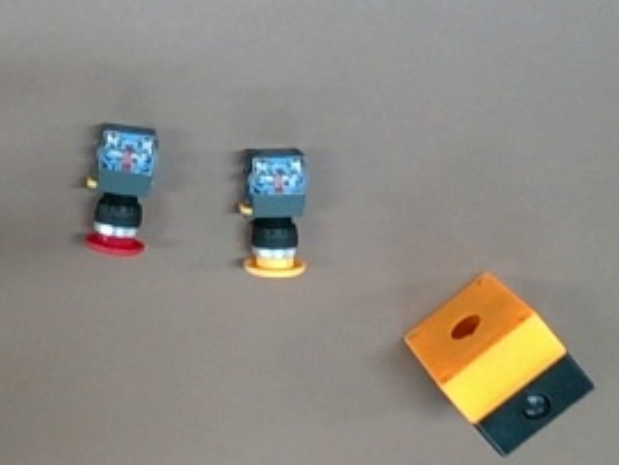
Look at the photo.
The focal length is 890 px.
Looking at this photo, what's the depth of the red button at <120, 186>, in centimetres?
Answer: 52.1 cm.
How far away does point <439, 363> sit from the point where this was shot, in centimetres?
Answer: 57.6 cm.
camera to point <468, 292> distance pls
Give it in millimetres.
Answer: 616 mm.
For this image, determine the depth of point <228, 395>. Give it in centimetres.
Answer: 61.0 cm.
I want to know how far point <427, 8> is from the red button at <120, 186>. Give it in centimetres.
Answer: 21.8 cm.
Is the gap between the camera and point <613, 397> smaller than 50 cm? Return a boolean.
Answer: False
